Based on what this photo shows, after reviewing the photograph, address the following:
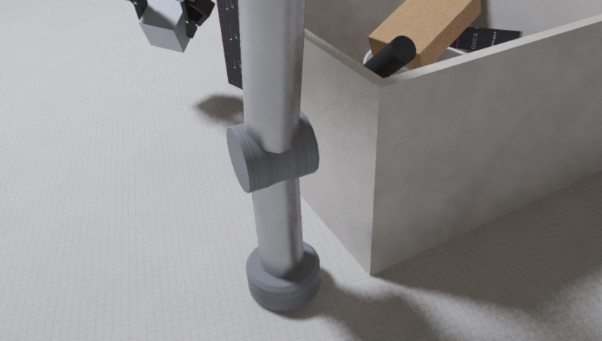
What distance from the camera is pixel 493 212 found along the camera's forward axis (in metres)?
0.58

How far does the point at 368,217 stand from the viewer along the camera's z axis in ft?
1.60

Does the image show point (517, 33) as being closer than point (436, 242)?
No

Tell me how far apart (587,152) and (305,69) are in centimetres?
37.0

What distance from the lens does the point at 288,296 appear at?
0.48m

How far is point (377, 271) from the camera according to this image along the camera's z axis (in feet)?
1.75

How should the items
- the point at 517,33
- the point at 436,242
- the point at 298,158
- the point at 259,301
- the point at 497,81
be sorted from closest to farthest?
the point at 298,158, the point at 497,81, the point at 259,301, the point at 436,242, the point at 517,33

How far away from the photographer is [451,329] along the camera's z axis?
473 mm

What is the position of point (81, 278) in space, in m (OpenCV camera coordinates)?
(-0.239, 0.118, 0.546)

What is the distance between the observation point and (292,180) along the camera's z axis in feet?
1.41

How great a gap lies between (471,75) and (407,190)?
0.12m

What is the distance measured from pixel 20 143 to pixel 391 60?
60.4cm

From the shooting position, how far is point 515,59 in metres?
0.46

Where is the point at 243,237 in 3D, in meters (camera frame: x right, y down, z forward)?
(-0.067, 0.078, 0.587)

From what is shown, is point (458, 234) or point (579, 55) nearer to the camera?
point (579, 55)

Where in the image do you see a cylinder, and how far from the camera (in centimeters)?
(392, 57), 47.6 centimeters

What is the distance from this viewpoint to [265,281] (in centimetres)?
48.5

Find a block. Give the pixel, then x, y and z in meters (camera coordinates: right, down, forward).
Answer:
[165,25], at (-0.199, -0.212, 0.735)

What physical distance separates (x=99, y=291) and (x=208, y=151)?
0.883 ft

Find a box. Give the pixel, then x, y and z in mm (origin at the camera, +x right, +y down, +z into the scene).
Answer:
(483, 38), at (247, -179, 681)
